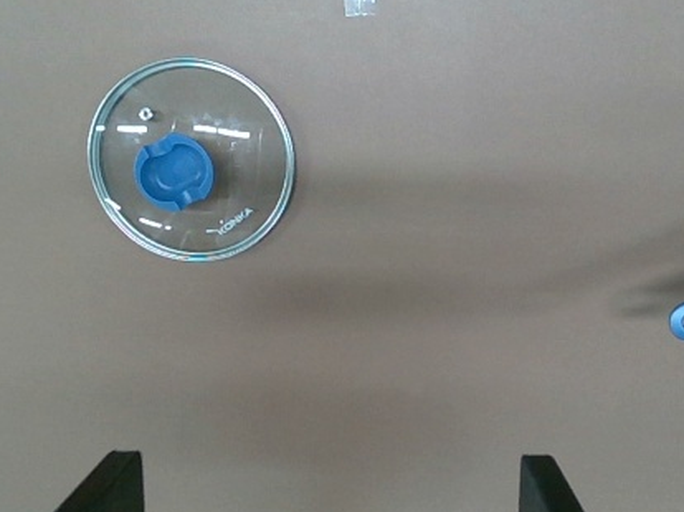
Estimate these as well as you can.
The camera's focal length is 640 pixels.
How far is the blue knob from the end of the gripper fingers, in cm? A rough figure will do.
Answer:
around 38 centimetres
